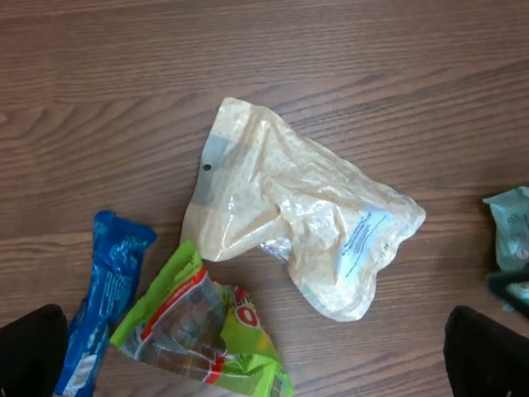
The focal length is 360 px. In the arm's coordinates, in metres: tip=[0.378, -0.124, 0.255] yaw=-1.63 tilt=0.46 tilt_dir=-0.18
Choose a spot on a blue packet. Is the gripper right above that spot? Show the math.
Blue packet: pixel (122, 238)
Spot straight below the gripper: (234, 239)
Error right in the picture ≈ -0.100 m
Error up in the picture ≈ -0.002 m
Picture right, in the arm's axes = (cos(yaw), sin(yaw)) = (cos(-1.63), sin(-1.63)) = (-0.059, -0.998)
Picture up, in the arm's axes = (-sin(yaw), cos(yaw)) = (0.998, -0.059)
Move = error right × picture right + error up × picture up = -0.100 × (-0.059, -0.998) + (-0.002) × (0.998, -0.059) = (0.004, 0.100) m
Goal = tip + move = (0.378, -0.124) + (0.004, 0.100) = (0.382, -0.024) m
Distance to move = √(0.004² + 0.100²) = 0.100 m
Lined up (within 0.02 m)? 0.100 ≥ 0.02, so no
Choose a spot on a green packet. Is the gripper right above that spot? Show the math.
Green packet: pixel (191, 331)
Spot straight below the gripper: (234, 239)
Error right in the picture ≈ -0.036 m
Error up in the picture ≈ -0.075 m
Picture right, in the arm's axes = (cos(yaw), sin(yaw)) = (cos(-1.63), sin(-1.63)) = (-0.059, -0.998)
Picture up, in the arm's axes = (-sin(yaw), cos(yaw)) = (0.998, -0.059)
Move = error right × picture right + error up × picture up = -0.036 × (-0.059, -0.998) + (-0.075) × (0.998, -0.059) = (-0.073, 0.040) m
Goal = tip + move = (0.378, -0.124) + (-0.073, 0.040) = (0.305, -0.084) m
Distance to move = √((-0.073)² + 0.040²) = 0.083 m
Lined up (within 0.02 m)? 0.083 ≥ 0.02, so no
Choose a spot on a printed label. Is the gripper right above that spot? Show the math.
Printed label: pixel (375, 220)
Spot straight below the gripper: (234, 239)
Error right in the picture ≈ 0.125 m
Error up in the picture ≈ 0.017 m
Picture right, in the arm's axes = (cos(yaw), sin(yaw)) = (cos(-1.63), sin(-1.63)) = (-0.059, -0.998)
Picture up, in the arm's axes = (-sin(yaw), cos(yaw)) = (0.998, -0.059)
Move = error right × picture right + error up × picture up = 0.125 × (-0.059, -0.998) + 0.017 × (0.998, -0.059) = (0.010, -0.126) m
Goal = tip + move = (0.378, -0.124) + (0.010, -0.126) = (0.388, -0.250) m
Distance to move = √(0.010² + (-0.126)²) = 0.126 m
Lined up (within 0.02 m)? 0.126 ≥ 0.02, so no
